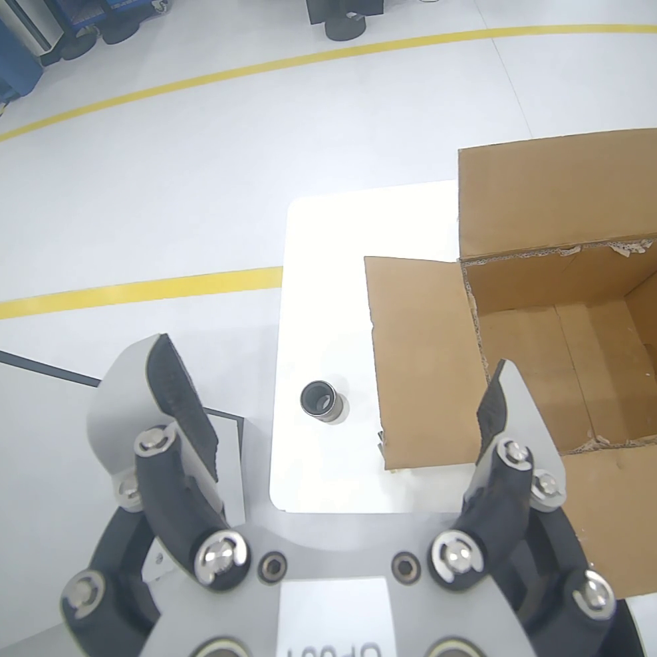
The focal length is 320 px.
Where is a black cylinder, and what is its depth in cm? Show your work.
Pixel: (322, 402)
Edge pixels: (309, 415), (335, 389)
Span in the image = √((335 − 309)² + (415 − 389)²) = 37 px
True span ≈ 4.9 cm
Distance = focal length × true span / span in the image = 320 × 4.9 / 37 = 42.4 cm
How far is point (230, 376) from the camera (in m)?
1.20
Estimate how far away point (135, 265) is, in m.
1.43
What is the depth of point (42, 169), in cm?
176.5
